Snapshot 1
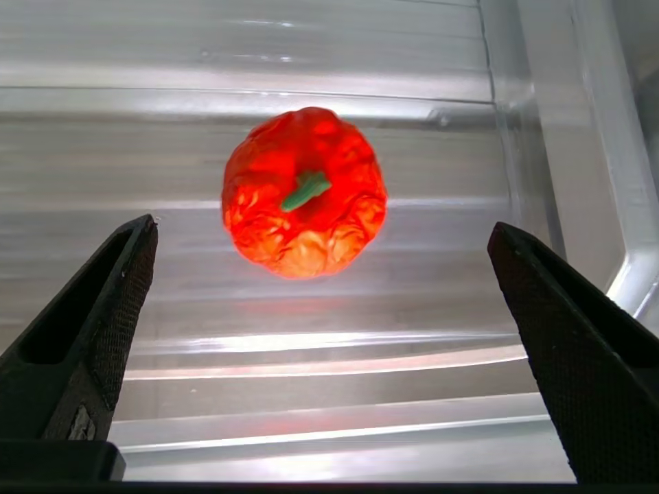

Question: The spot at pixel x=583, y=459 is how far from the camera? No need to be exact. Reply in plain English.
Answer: It's roughly 3 in from the lens.

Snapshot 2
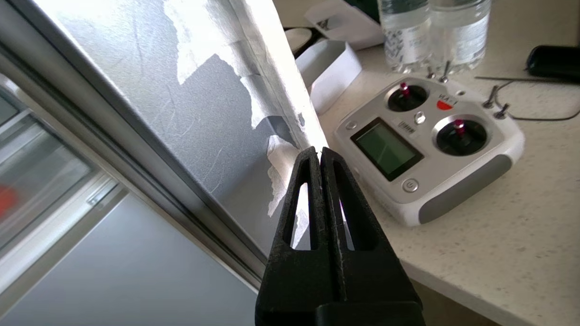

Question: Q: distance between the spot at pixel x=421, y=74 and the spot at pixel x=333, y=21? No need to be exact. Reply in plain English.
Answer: ~8 in

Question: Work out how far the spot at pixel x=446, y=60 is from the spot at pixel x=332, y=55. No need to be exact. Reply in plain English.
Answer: Just about 7 in.

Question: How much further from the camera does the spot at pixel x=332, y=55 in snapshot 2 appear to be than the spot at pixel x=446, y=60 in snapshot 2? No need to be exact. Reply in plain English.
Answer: Just about 5 in.

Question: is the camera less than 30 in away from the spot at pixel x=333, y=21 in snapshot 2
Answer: Yes.

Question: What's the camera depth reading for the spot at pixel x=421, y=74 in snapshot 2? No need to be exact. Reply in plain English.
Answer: 18 in.

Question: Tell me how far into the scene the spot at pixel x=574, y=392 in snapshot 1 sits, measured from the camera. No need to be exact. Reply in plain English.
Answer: About 4 in.

